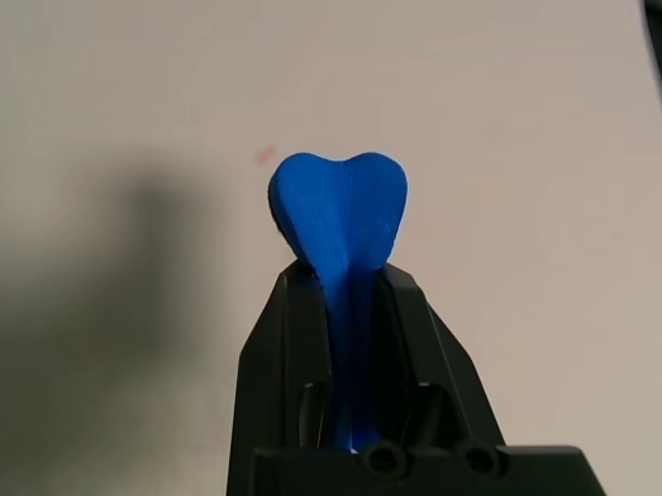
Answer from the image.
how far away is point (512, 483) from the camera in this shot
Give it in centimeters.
about 6.4 cm
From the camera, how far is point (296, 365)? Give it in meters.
about 0.087 m
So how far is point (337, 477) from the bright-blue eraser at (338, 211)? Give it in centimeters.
about 7.3 cm
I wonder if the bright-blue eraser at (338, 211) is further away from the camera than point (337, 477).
yes
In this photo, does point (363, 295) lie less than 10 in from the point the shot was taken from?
yes
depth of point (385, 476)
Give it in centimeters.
about 6.3 cm
